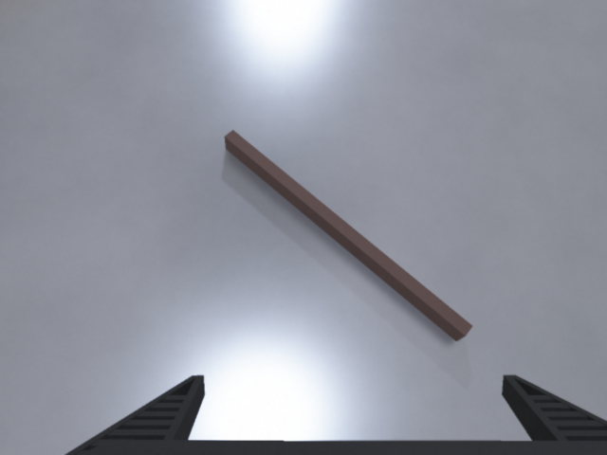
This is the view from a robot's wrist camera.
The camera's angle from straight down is 26 deg.
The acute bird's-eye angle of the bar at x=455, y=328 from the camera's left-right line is 42 deg.
